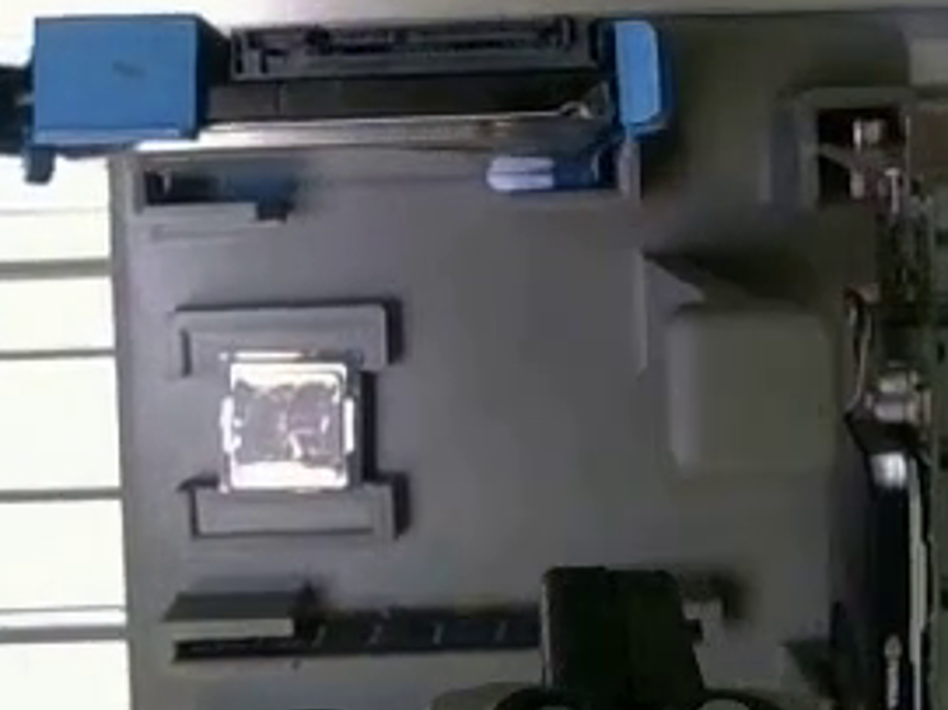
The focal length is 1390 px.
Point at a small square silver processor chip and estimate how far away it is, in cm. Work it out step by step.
Position in the image: (288, 407)
Edge pixels: (222, 424), (358, 424)
Size in the image = 358 - 222 = 136 px
Physical size ≈ 3.5 cm
Distance = focal length * physical size / size in the image = 1390 * 3.5 / 136 = 35.8 cm
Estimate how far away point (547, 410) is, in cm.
37.1
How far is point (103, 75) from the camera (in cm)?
21.8
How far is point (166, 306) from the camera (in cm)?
36.9
